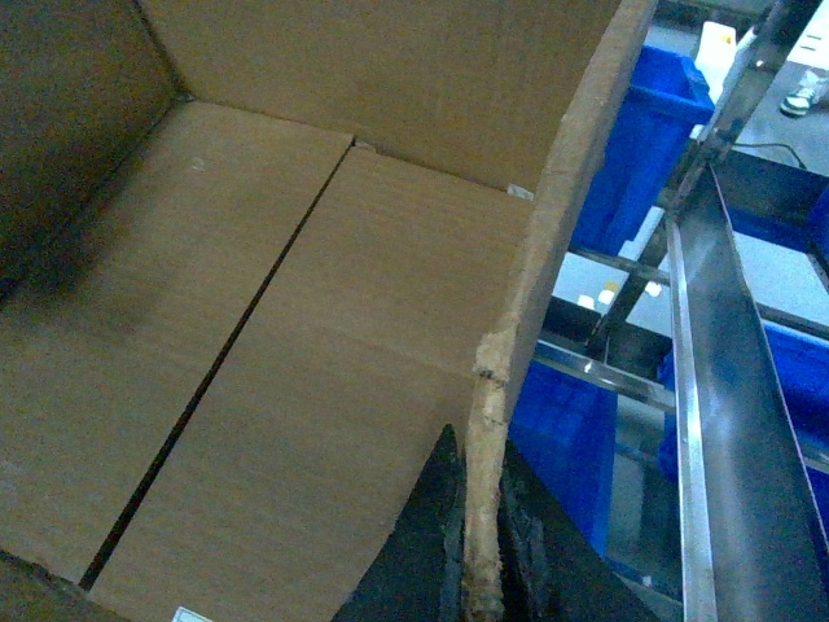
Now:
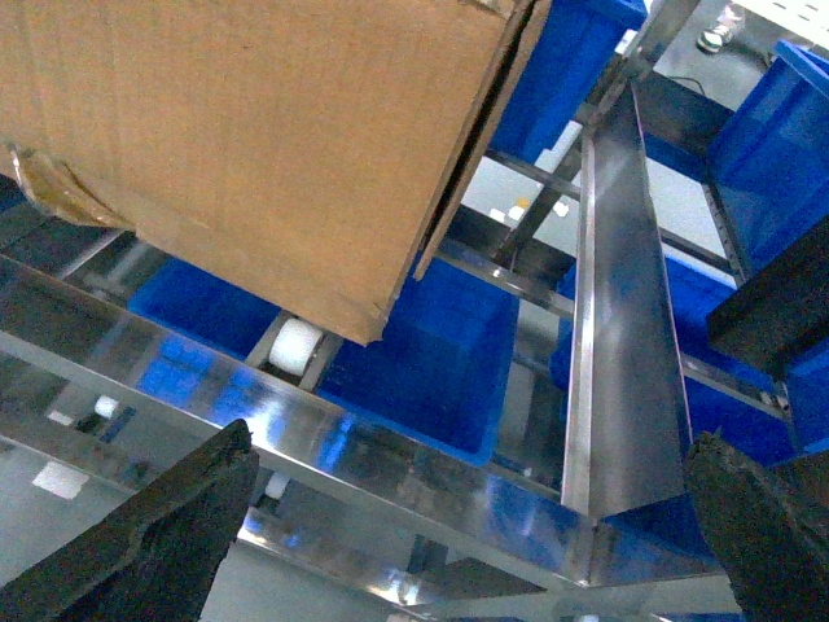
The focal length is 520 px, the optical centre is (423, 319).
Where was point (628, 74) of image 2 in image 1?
[707, 156]
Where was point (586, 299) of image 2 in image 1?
[688, 391]
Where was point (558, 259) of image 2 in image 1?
[655, 342]
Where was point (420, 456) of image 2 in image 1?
hidden
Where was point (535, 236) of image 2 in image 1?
[628, 320]
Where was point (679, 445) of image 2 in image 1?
[817, 561]
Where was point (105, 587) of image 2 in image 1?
on the gripper
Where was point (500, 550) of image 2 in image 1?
out of view
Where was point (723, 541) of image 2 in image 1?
on the gripper
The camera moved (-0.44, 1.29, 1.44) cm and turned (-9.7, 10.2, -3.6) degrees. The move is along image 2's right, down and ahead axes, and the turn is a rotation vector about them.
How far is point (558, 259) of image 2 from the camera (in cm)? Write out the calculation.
Same point in image 1: (655, 342)
Lens distortion: small
Corrected for the turn = (655, 342) rotated by (9.7, -10.2, 3.6) degrees = (553, 266)
Disparity in y = 266 - 259 = 7 px, too small to triangulate
Estimated depth: about 103.8 cm
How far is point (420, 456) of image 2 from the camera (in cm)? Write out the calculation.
Same point in image 1: hidden, so can't triangulate
Estimated depth: about 28.6 cm
